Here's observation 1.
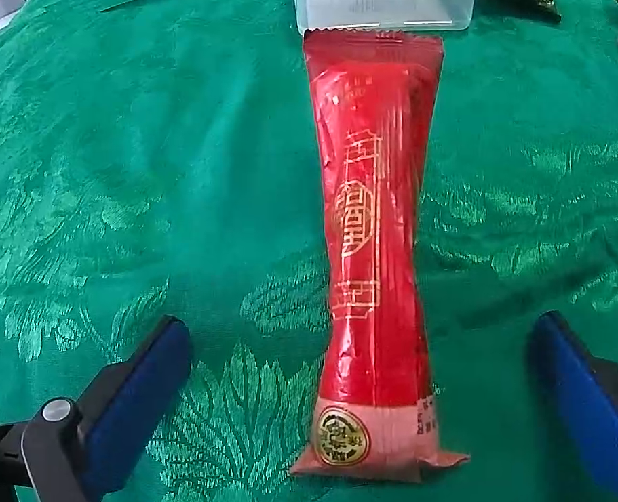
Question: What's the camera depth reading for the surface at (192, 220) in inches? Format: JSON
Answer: {"estimate_in": 5.5}

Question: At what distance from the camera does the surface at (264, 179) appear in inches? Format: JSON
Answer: {"estimate_in": 5.7}

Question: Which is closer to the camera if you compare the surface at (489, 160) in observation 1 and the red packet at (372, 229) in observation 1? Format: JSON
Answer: {"estimate": "red packet at (372, 229) in observation 1"}

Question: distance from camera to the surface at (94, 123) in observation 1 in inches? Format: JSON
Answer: {"estimate_in": 7.0}

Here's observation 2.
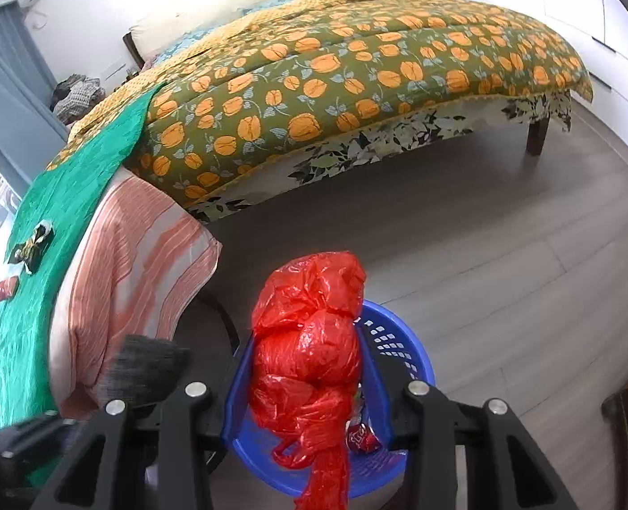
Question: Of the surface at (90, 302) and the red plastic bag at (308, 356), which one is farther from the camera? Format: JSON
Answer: {"estimate": "surface at (90, 302)"}

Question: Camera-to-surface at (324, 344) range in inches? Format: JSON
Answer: {"estimate_in": 3.7}

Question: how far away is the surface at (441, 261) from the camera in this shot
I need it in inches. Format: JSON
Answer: {"estimate_in": 23.3}

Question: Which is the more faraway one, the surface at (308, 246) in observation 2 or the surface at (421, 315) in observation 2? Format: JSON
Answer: {"estimate": "surface at (308, 246) in observation 2"}

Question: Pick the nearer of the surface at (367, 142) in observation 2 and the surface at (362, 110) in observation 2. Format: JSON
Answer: {"estimate": "surface at (362, 110) in observation 2"}

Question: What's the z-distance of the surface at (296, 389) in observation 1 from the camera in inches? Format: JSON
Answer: {"estimate_in": 4.2}

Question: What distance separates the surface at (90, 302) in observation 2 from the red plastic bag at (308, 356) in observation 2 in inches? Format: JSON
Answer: {"estimate_in": 9.0}

